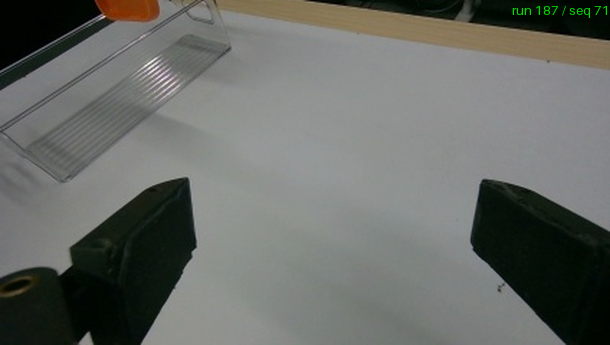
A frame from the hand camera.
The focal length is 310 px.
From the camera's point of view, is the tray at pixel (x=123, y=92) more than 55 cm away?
no
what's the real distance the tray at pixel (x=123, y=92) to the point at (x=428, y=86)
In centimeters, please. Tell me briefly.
About 34.9 cm apart.
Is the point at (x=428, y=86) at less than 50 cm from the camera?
yes
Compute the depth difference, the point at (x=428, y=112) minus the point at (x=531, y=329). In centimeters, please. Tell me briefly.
The point at (x=428, y=112) is 11.1 cm farther back.
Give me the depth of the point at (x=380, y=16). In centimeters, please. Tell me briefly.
Somewhere near 43.9 cm.
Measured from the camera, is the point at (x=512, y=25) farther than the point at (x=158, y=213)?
yes
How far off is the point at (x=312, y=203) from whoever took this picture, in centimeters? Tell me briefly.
It's 24.7 cm away.
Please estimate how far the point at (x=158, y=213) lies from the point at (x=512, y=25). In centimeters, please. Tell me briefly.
Estimated: 176.4 cm.
